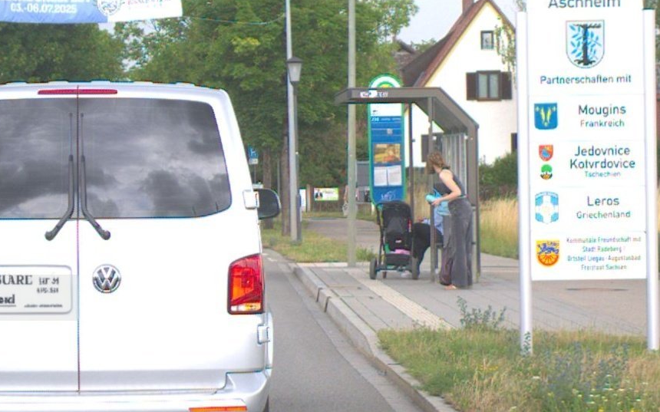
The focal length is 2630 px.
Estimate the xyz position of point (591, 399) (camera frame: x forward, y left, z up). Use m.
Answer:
(14.54, -1.43, -1.06)

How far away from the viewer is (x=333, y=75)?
6543cm

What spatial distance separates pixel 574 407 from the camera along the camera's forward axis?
570 inches

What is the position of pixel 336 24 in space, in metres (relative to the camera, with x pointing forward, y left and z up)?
(66.20, -0.16, 4.53)

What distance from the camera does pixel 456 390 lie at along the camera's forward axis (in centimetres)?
1684

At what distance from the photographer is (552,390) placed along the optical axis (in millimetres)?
15580

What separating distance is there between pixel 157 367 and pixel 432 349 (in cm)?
854

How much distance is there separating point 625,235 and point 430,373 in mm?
1939

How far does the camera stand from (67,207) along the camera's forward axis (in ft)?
39.5

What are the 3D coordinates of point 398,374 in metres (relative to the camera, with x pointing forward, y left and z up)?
(19.81, -0.52, -1.25)

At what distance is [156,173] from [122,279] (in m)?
0.54

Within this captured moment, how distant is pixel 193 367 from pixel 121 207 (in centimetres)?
81

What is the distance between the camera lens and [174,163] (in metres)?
12.2

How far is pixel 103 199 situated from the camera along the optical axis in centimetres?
1214

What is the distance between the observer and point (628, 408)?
46.8 feet

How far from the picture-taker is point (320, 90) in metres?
65.2

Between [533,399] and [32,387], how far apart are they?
4.27m

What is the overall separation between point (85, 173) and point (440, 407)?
5223mm
